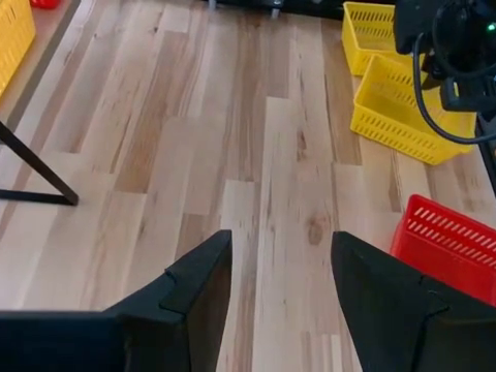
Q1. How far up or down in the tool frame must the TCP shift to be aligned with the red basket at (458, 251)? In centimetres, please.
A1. Down by 14.7 cm

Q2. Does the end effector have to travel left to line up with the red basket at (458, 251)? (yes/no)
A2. No

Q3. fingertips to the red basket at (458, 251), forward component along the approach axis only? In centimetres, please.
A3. 24.7 cm

